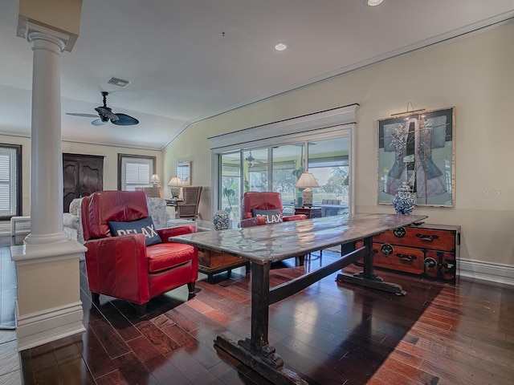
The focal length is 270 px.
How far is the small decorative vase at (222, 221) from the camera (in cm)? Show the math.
Endpoints: (221, 210), (221, 230)
Actual size: about 24.7 cm
Size in pixels = 230 - 210 = 20 px
Distance = focal length * actual size / size in pixels = 270 * 24.7 / 20 = 333.4 cm
